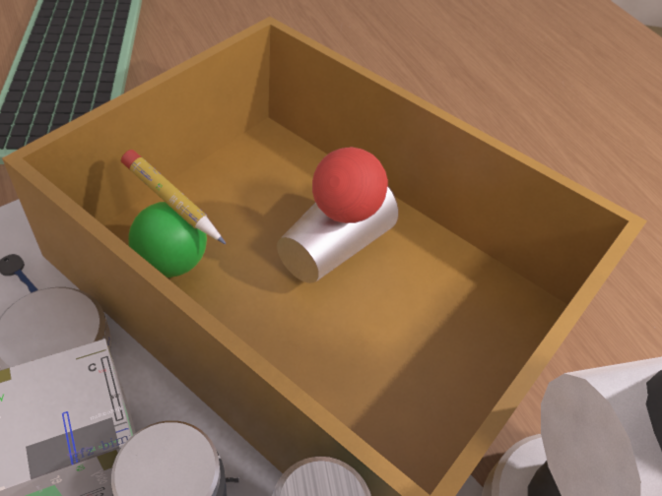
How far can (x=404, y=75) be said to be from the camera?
79.5 centimetres

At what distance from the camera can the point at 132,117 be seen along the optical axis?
543 millimetres

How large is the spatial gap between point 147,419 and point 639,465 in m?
0.338

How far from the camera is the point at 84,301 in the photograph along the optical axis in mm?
496

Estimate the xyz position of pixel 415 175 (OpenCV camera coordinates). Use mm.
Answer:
(82, -71, 614)

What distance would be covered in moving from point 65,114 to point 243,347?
0.415 metres

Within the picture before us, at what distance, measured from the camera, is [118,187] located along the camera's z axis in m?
0.578

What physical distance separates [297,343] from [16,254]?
27.2 centimetres

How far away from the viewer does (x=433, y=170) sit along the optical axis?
1.948 ft

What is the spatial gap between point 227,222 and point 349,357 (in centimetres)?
18.4

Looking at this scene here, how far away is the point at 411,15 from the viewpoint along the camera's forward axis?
890mm

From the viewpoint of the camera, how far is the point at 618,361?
55.1cm

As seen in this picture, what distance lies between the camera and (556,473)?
14.16 inches

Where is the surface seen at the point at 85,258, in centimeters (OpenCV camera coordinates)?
(-19.0, 0.8, 47.7)

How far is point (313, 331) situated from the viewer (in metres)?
0.537

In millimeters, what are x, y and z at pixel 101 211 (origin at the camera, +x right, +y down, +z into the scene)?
(-214, -35, 577)

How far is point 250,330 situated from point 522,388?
235mm

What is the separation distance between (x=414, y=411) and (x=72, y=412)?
25.7 centimetres
